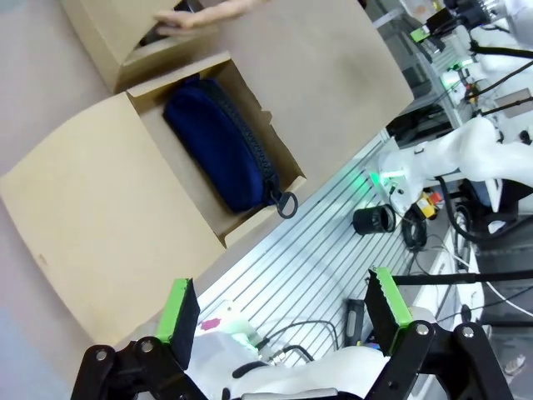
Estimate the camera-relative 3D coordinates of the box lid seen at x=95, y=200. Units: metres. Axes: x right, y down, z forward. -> (-0.193, -0.005, 0.304)
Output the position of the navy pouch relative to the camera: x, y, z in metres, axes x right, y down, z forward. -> (-0.095, -0.133, 0.420)
